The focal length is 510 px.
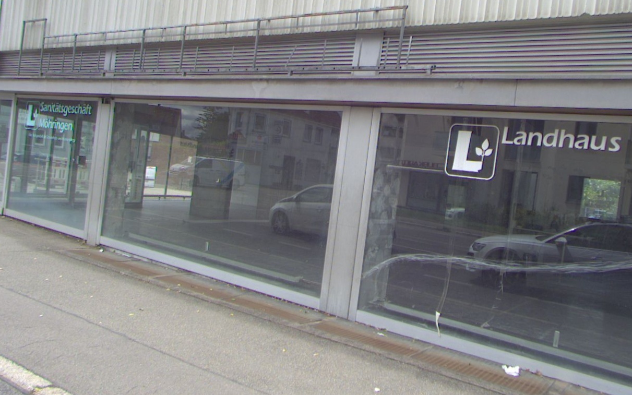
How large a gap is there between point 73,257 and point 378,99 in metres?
5.06

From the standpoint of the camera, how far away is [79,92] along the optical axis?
27.6ft

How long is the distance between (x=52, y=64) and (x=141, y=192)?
5.00 meters

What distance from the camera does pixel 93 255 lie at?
7867 millimetres

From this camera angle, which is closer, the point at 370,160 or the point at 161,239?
the point at 370,160

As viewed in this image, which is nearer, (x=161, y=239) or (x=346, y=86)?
(x=346, y=86)

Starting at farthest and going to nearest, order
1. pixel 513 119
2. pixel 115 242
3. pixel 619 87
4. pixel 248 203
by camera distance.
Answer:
pixel 248 203 > pixel 115 242 > pixel 513 119 > pixel 619 87

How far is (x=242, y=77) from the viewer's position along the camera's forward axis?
6.23 metres

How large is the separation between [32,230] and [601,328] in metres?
9.23

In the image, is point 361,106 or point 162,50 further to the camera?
point 162,50

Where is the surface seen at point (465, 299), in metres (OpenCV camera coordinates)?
(2.06, 1.34, 6.91)

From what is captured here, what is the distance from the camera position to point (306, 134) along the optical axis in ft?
41.5

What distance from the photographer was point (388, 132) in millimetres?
5692

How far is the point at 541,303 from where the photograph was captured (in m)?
7.19

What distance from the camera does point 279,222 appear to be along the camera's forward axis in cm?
1291

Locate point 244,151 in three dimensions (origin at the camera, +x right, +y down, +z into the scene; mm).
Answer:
(-2719, -1734, 20226)

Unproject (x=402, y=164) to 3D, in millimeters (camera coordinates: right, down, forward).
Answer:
(1034, -384, 6083)

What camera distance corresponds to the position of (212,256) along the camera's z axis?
7325 mm

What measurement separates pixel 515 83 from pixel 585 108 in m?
0.61

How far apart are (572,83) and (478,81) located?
789 millimetres

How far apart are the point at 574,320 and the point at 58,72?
8780 mm

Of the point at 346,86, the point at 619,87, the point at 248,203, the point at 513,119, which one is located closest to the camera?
the point at 619,87

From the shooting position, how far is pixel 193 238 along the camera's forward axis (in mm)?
9722
